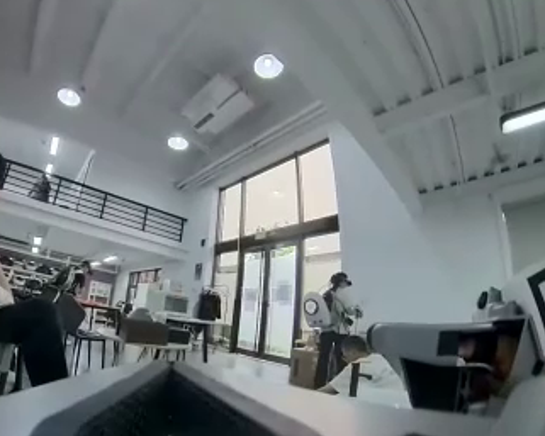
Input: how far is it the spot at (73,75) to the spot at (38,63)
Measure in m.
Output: About 0.791m.
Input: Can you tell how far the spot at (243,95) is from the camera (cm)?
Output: About 518.8cm.
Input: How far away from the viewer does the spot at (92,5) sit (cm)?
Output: About 299.3cm.
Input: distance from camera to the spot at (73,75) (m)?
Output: About 3.833m.
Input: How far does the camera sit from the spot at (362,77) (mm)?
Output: About 2017mm.
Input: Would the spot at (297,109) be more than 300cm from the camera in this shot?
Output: Yes.
